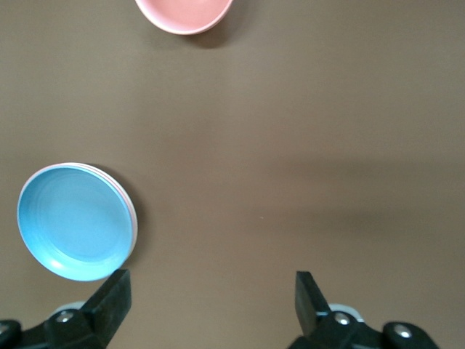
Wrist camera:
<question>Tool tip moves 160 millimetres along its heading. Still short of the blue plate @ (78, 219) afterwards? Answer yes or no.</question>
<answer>Yes</answer>
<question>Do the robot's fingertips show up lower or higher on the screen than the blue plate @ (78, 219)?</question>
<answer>In the photo, the robot's fingertips appear lower than the blue plate @ (78, 219).</answer>
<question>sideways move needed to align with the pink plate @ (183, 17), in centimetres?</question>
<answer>It comes to 5.6 centimetres to the left.</answer>
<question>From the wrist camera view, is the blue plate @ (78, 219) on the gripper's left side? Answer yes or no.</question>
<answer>Yes</answer>
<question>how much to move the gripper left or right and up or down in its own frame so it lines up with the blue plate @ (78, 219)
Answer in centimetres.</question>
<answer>Move 25.6 centimetres to the left and 5.3 centimetres down.</answer>
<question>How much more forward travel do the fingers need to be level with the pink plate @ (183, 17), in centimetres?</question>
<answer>24.8 centimetres.</answer>
